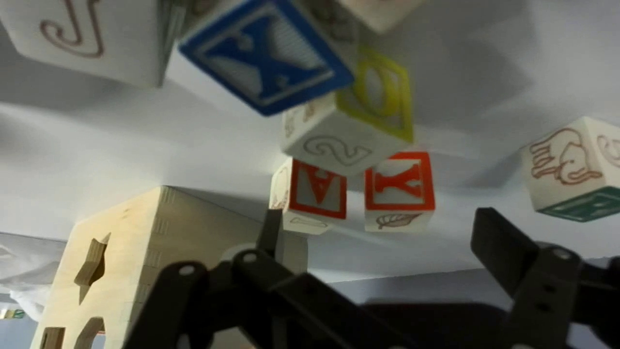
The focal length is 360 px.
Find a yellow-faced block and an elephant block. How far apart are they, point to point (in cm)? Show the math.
Yellow-faced block: at (348, 129), depth ≈ 10.0 cm
Elephant block: at (564, 160), depth ≈ 13.9 cm
Gap across the image ≈ 8.9 cm
Depth gap = 13.9 - 10.0 = 3.9 cm
Total distance = √(gap across the image² + depth gap²) = √(8.9² + 3.9²) = 9.7 cm
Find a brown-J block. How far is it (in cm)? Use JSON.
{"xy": [92, 39], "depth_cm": 7.4}
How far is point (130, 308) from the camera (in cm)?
18.3
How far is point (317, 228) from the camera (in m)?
0.178
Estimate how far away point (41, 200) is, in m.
0.250
